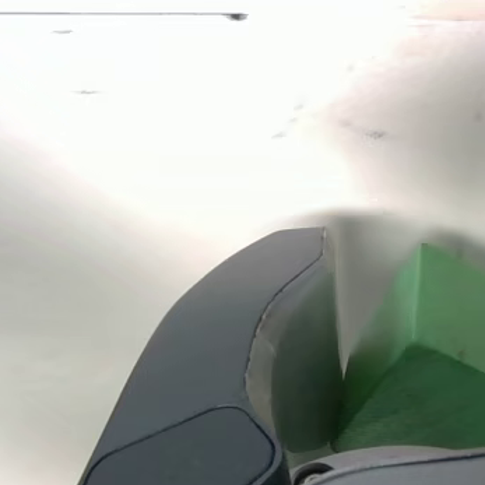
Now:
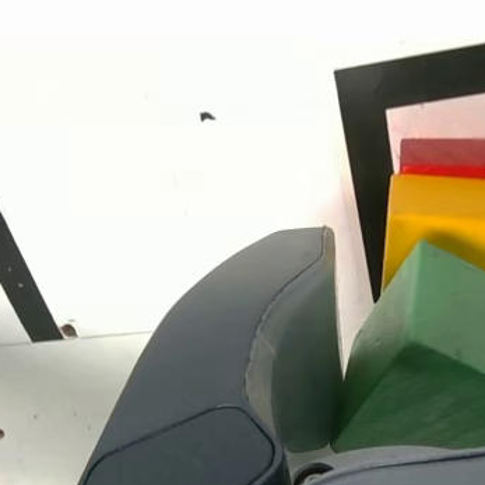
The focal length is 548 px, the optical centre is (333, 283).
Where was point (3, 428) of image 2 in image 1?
out of view
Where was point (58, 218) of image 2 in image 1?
out of view
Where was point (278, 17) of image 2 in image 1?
out of view
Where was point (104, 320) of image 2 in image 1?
out of view
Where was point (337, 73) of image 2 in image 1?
out of view
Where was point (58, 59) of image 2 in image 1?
out of view
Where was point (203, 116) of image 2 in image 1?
out of view
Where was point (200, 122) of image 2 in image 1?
out of view
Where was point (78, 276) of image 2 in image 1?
out of view
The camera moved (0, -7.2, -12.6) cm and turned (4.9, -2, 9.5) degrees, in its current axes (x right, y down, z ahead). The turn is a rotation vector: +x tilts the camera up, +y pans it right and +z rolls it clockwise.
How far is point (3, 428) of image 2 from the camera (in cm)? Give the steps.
Match in image 1: out of view, so can't triangulate
Estimated depth: about 33.2 cm
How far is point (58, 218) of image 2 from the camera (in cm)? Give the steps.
Match in image 1: out of view, so can't triangulate
Estimated depth: about 25.9 cm
